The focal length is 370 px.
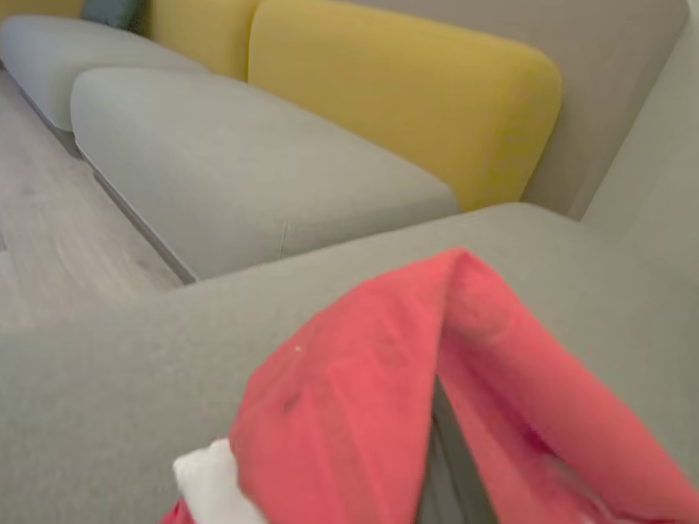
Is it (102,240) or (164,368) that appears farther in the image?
(102,240)

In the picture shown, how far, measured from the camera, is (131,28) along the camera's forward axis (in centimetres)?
205.3

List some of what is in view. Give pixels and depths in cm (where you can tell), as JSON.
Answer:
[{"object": "small white label", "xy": [206, 479]}, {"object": "broad grey-green seat", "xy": [94, 382], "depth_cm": 28.4}]

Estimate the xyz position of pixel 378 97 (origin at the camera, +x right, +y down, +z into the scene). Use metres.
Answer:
(0.089, -0.492, 1.109)

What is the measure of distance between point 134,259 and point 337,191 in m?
0.64

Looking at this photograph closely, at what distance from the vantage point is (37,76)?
56.03 inches

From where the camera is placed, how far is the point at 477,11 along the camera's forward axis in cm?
111.2

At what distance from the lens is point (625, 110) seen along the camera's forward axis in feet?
2.97

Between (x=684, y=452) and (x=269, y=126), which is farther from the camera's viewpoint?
(x=269, y=126)

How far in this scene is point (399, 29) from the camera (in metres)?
1.05

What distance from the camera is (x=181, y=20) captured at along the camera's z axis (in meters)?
1.80

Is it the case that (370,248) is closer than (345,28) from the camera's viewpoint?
Yes

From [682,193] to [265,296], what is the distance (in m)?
1.21

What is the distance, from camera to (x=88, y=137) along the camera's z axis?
1.17 meters

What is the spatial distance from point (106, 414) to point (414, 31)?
111.1 centimetres

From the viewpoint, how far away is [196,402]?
276 millimetres

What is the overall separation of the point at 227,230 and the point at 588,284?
24.08 inches

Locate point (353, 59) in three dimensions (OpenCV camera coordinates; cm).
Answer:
(1.3, -62.4, 114.9)
